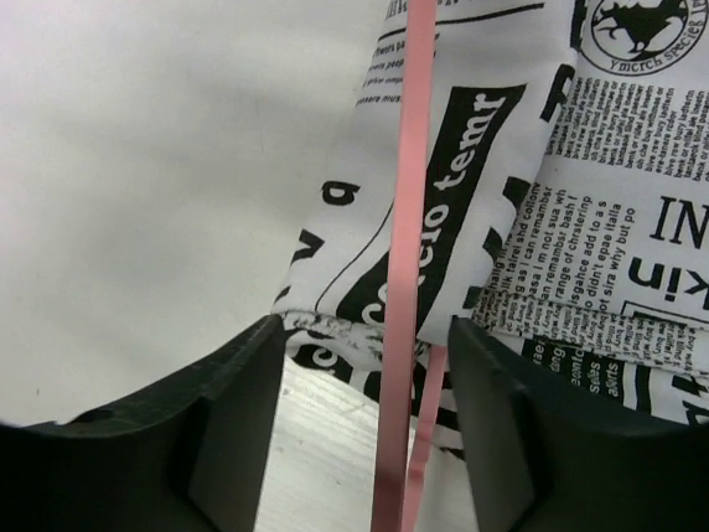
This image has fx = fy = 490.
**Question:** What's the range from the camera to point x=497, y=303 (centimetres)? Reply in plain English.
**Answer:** Its depth is about 20.8 cm.

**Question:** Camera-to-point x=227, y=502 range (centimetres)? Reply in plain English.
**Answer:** Somewhere near 9.5 cm.

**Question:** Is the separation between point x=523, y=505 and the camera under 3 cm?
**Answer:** No

